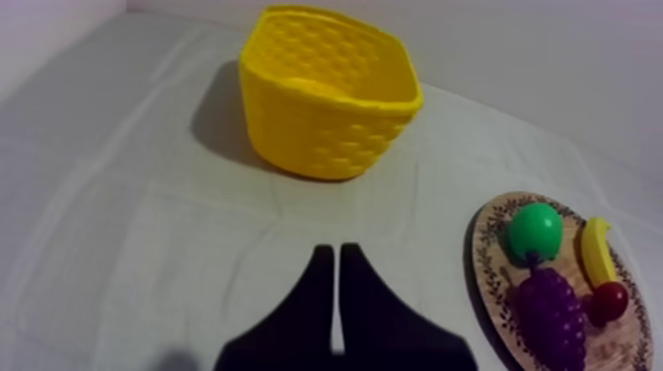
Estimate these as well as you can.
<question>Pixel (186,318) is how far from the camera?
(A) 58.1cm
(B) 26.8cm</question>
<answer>(B) 26.8cm</answer>
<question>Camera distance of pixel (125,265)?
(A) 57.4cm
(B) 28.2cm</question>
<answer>(B) 28.2cm</answer>
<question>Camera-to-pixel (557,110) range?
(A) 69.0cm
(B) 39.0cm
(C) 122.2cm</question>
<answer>(A) 69.0cm</answer>
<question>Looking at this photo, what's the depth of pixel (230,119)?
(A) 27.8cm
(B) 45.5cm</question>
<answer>(B) 45.5cm</answer>
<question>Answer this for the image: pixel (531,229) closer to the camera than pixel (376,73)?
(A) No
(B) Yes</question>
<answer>(B) Yes</answer>
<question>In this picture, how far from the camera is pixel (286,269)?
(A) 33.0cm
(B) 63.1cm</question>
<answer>(A) 33.0cm</answer>
